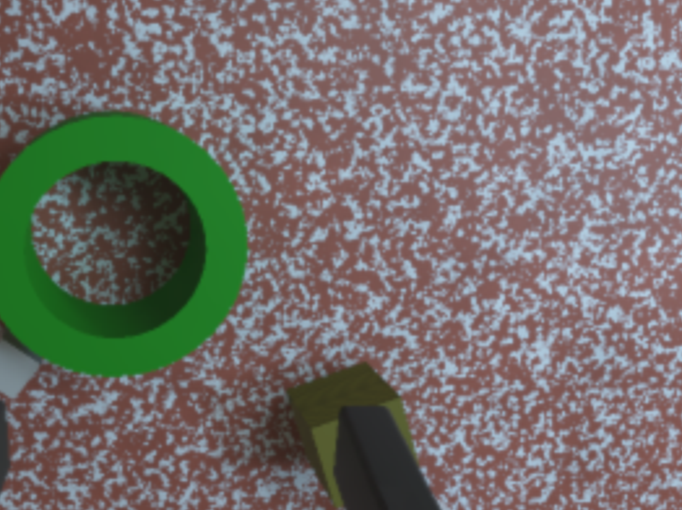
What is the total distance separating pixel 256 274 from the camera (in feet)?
1.21

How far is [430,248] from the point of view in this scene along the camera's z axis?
0.40 m

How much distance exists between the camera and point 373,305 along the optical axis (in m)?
0.39

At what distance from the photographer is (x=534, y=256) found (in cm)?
41.6

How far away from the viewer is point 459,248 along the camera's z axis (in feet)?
1.31

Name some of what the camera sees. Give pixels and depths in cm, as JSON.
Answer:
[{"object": "block", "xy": [324, 407], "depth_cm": 36.3}, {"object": "cube", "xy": [6, 362], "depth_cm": 31.4}]
